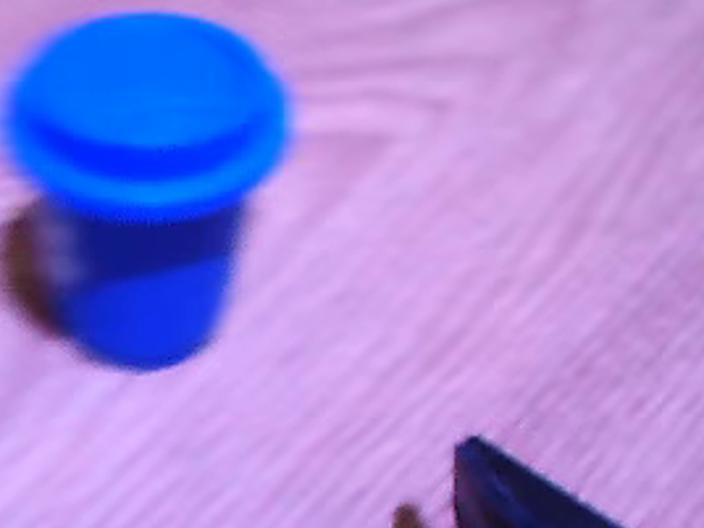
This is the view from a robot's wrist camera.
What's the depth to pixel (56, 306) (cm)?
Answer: Its depth is about 17 cm.
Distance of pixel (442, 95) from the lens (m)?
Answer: It's 0.22 m away.
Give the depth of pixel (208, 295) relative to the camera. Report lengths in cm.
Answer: Looks like 16 cm.
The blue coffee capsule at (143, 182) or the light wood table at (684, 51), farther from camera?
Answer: I think the light wood table.
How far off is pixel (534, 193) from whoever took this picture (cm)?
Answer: Around 20 cm.
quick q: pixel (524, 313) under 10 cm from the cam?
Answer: No.
